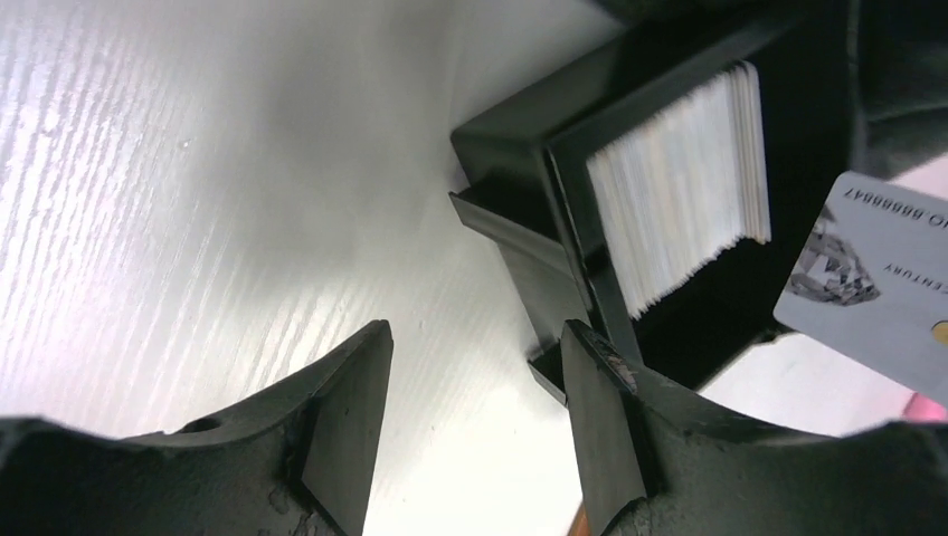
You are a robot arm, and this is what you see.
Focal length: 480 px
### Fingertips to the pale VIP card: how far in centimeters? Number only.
11.1

